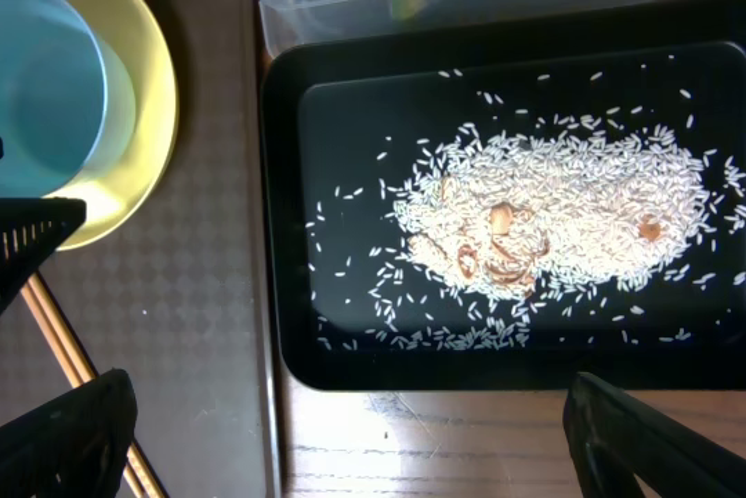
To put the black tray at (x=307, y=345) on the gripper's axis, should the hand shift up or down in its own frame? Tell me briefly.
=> It's down.
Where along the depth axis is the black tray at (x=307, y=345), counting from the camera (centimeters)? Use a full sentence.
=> As far as I can tell, the black tray at (x=307, y=345) is 28.1 cm from the camera.
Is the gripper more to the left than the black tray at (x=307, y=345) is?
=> Nope.
